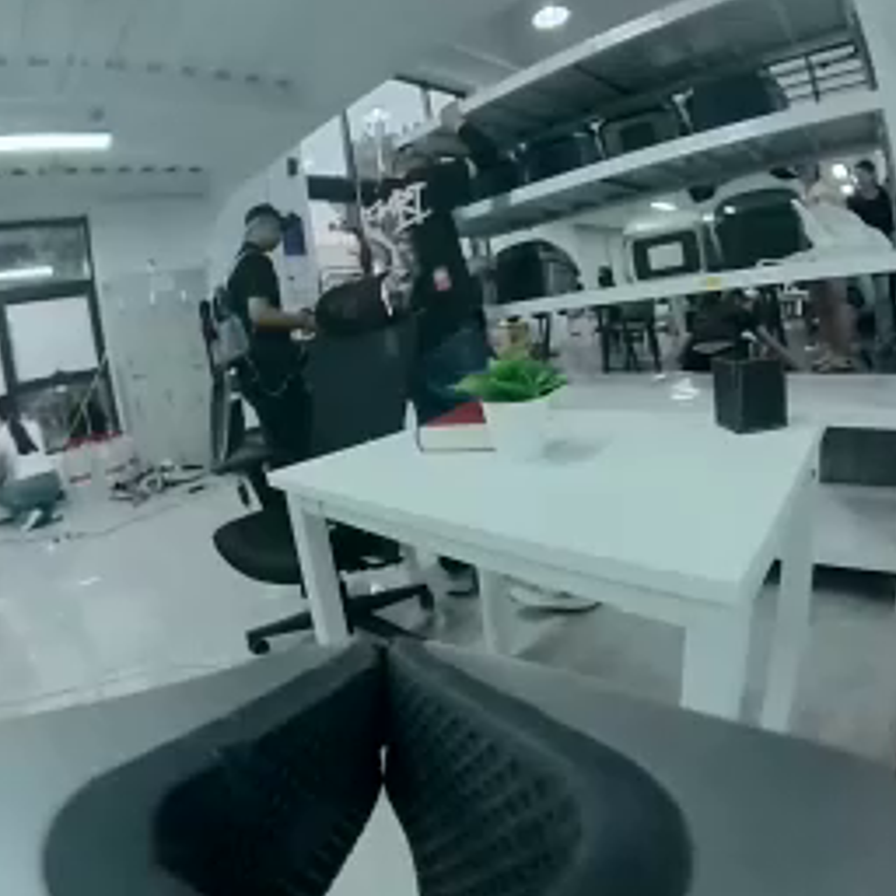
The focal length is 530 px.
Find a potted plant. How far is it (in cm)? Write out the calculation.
Location: (516, 390)
Edge pixels: (498, 358), (546, 439)
Apparent size = sqrt((546 - 498)**2 + (439 - 358)**2) = 94 px
Actual size ~ 15.3 cm
Distance = focal length * actual size / apparent size = 530 * 15.3 / 94 = 86.3 cm
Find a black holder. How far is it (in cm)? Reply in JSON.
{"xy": [747, 383], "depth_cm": 73.9}
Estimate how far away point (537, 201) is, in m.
2.01
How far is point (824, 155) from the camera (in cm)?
154.4
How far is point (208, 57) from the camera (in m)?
3.10
